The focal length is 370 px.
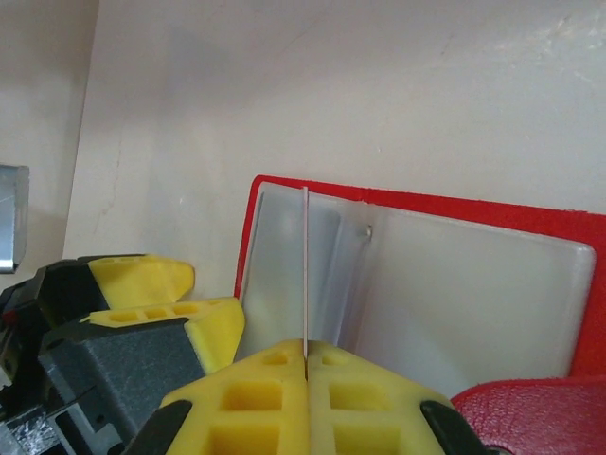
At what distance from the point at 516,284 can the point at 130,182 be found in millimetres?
338

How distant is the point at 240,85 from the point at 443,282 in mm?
167

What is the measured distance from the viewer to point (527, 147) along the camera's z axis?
104 mm

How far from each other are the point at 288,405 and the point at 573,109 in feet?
0.335

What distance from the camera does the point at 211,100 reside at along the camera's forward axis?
0.246 m

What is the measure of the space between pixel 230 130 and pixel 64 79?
19.20 inches

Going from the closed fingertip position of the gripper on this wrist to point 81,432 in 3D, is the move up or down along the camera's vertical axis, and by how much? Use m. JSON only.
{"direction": "down", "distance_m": 0.037}

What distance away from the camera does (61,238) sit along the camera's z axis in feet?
1.894

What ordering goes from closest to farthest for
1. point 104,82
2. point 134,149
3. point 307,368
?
1. point 307,368
2. point 134,149
3. point 104,82

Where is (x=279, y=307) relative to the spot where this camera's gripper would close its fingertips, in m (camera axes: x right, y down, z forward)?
(-0.011, 0.002, 0.074)

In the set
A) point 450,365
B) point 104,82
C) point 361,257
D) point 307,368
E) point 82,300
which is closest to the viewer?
point 307,368

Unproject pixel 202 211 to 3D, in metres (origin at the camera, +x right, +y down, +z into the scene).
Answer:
(-0.064, -0.010, 0.240)

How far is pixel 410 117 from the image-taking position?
0.439 feet

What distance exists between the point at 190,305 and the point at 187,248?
99 mm

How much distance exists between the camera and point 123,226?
35.1cm

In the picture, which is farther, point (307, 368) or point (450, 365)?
point (450, 365)

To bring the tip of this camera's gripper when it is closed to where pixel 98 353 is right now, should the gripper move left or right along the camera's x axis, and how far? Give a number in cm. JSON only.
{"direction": "left", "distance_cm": 6.9}

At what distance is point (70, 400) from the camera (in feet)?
0.407

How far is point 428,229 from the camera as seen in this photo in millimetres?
119

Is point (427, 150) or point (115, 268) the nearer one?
point (427, 150)

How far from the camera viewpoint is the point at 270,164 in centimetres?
19.2

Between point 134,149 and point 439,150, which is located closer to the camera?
point 439,150

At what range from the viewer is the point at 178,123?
28.2 cm

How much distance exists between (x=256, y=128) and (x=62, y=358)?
0.457 feet

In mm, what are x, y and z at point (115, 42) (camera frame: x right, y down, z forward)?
(-224, -224, 445)

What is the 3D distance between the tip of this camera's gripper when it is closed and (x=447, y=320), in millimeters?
47

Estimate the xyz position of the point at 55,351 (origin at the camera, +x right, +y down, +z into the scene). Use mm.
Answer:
(-81, 41, 121)
